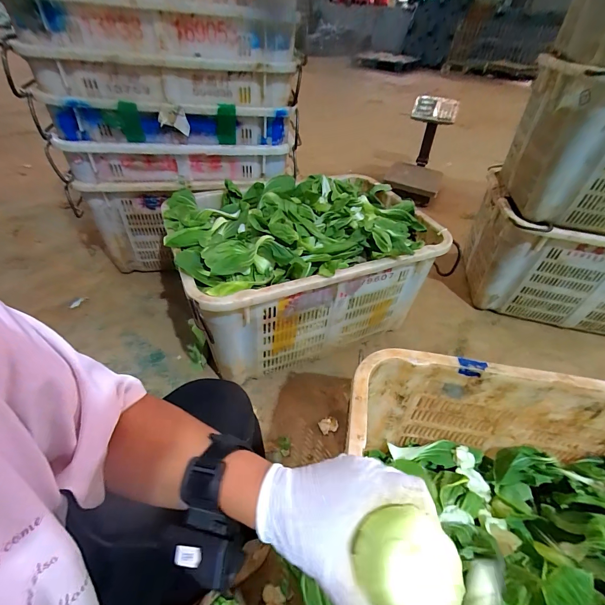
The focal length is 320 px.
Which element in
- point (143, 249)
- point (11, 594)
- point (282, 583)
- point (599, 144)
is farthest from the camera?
point (143, 249)

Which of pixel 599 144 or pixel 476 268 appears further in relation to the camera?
pixel 476 268

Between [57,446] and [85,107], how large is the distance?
0.86 meters

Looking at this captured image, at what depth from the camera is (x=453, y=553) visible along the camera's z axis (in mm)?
189

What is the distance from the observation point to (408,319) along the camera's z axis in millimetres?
1098

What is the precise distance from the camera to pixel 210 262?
685 millimetres

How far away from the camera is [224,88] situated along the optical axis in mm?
831

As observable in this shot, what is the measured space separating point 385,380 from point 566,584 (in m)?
0.33

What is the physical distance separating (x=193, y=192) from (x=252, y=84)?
32.9 cm

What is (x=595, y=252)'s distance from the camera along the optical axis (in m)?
0.90

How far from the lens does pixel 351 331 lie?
904mm

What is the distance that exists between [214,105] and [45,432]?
0.85m

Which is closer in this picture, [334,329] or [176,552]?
[176,552]

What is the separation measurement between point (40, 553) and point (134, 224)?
3.252ft

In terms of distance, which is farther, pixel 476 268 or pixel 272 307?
pixel 476 268

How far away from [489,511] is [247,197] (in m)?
0.92

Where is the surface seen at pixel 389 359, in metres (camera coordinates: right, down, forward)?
(0.148, 0.097, 0.544)

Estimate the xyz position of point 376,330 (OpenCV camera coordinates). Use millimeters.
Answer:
(224, 85, 970)

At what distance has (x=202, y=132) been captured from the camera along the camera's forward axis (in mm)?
862

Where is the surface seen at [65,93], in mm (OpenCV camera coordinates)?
(-561, -494, 758)

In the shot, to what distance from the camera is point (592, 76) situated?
69.7cm

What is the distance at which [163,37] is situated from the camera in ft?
2.43

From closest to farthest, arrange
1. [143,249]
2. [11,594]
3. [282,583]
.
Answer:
[11,594] → [282,583] → [143,249]
